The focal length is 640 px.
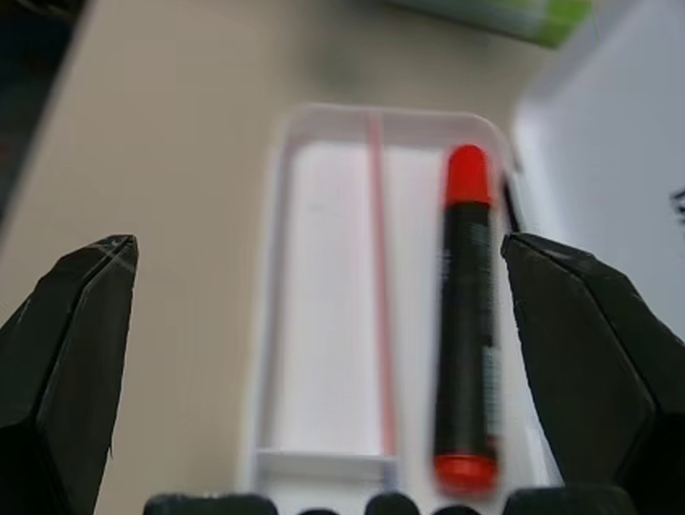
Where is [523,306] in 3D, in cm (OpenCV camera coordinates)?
(3.2, 0.9, 11.7)

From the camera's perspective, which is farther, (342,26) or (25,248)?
(342,26)

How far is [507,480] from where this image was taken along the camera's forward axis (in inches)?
7.11

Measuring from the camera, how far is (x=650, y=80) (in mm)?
178

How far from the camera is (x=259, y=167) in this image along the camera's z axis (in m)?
0.243

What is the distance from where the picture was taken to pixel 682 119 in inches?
6.64

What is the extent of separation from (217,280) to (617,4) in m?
0.146

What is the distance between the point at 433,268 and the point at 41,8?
3.567 ft

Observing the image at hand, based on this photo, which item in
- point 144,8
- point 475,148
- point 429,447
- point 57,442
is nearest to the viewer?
point 57,442

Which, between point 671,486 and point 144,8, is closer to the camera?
point 671,486

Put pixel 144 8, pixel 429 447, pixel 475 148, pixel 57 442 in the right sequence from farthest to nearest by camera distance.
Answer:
pixel 144 8 → pixel 475 148 → pixel 429 447 → pixel 57 442

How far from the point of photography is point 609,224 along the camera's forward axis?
191 millimetres

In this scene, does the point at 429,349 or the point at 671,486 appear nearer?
the point at 671,486

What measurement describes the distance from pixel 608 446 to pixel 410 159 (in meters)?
0.170

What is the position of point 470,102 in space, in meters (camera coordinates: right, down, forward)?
(0.054, -0.067, 0.278)

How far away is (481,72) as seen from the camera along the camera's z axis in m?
0.290

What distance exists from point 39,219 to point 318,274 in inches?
3.94

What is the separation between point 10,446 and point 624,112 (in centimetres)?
17.7

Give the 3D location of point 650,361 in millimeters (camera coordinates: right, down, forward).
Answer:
(39, 13, 86)

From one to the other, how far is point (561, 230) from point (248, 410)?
111 millimetres

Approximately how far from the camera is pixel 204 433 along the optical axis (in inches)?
7.16

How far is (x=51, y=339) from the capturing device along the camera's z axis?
0.274 ft

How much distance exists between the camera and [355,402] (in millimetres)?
189
